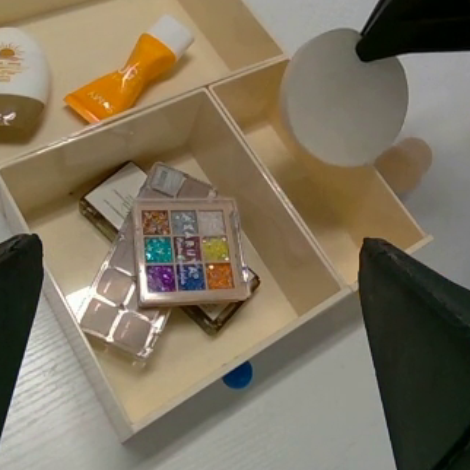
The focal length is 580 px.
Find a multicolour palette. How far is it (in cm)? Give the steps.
Pixel: (189, 240)
Edge pixels: (135, 253), (240, 246)
Size in the image = √((240 - 135)² + (253 - 246)²) = 105 px
True size ≈ 7.0 cm
Depth = focal length · true size / size in the image = 580 · 7.0 / 105 = 38.7 cm
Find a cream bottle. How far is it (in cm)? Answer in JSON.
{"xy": [6, 75], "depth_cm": 41.1}
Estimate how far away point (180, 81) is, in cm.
47.7
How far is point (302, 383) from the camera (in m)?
0.385
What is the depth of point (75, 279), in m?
0.378
